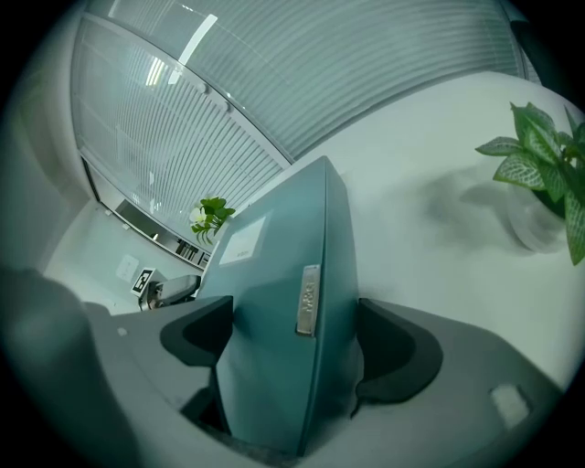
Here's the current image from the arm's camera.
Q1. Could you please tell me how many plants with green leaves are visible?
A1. Two plants

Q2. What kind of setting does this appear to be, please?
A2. An indoor room, possibly an office

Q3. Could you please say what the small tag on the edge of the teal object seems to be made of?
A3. The small tag seems to be made of shiny, silver-coloured metal.

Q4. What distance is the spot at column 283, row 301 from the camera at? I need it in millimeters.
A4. approximately 68 mm

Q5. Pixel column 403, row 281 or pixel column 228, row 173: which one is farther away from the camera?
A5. pixel column 228, row 173

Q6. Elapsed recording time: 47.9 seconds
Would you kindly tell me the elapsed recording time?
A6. The elapsed recording time is 47.9 seconds.

